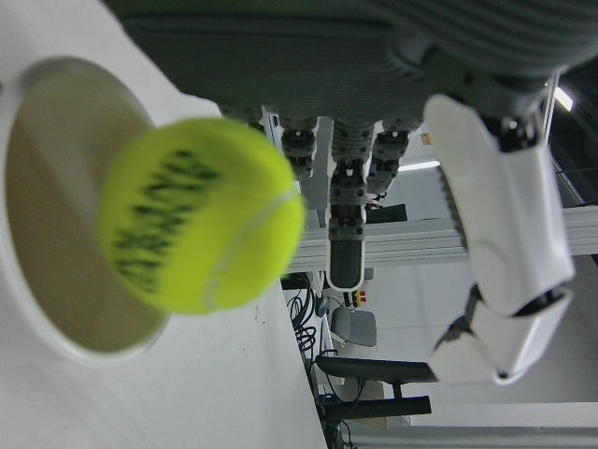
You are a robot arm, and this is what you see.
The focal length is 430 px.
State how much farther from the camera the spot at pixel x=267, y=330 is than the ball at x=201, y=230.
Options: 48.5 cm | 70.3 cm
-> 48.5 cm
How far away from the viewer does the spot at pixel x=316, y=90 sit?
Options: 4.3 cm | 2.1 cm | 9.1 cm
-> 9.1 cm
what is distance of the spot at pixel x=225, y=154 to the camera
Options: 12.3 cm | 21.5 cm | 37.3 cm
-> 12.3 cm
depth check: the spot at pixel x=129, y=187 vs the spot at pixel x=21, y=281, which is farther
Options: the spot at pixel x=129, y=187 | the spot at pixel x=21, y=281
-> the spot at pixel x=129, y=187
